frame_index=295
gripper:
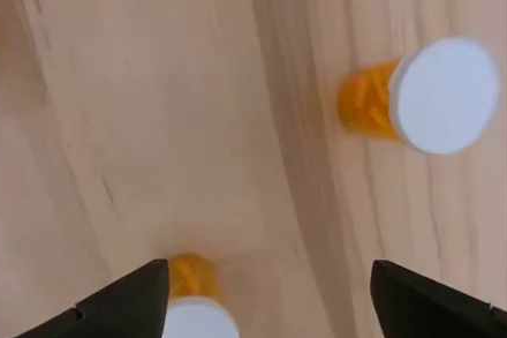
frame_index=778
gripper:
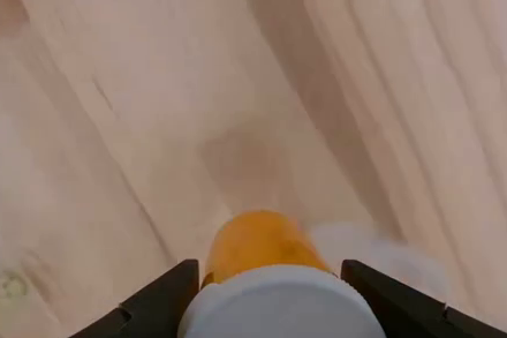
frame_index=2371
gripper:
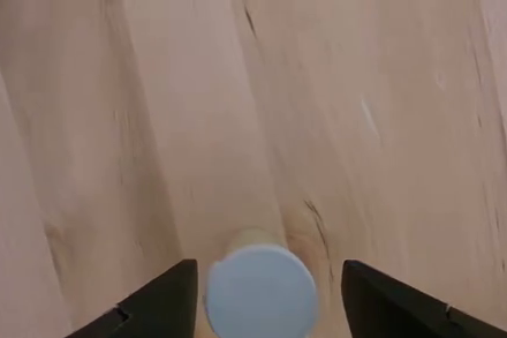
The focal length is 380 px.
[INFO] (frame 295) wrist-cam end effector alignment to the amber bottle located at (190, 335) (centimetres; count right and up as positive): (-3, -5)
